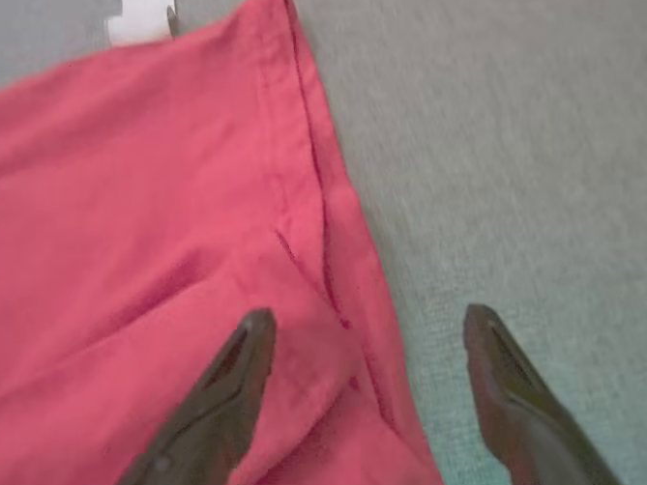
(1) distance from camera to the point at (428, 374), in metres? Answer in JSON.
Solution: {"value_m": 0.138}
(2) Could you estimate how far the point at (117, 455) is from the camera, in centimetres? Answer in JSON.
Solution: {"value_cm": 12.7}
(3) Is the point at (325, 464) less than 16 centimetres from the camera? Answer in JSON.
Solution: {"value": true}
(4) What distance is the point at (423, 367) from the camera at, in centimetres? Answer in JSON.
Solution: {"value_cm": 13.9}
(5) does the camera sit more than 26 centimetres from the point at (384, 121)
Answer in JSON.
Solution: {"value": false}
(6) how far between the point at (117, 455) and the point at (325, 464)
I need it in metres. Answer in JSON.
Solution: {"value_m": 0.056}
